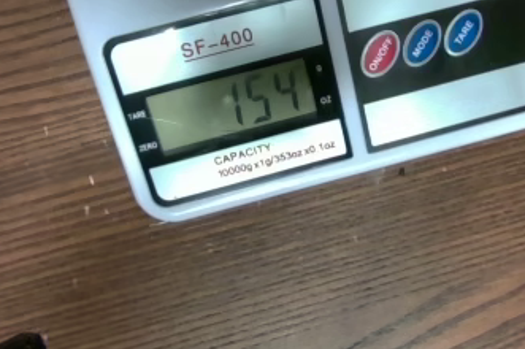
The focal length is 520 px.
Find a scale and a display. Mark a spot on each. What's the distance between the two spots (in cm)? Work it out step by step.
Scale: pixel (319, 30), depth ≈ 16.2 cm
Display: pixel (216, 108), depth ≈ 16.5 cm
Gap in the image plane ≈ 4.1 cm
Depth gap = 16.5 − 16.2 = 0.3 cm
Total distance = √(gap in the image plane² + depth gap²) = √(4.1² + 0.3²) = 4.1 cm
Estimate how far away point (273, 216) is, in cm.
19.2
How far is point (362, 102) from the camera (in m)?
0.17
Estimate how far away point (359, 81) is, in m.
0.17
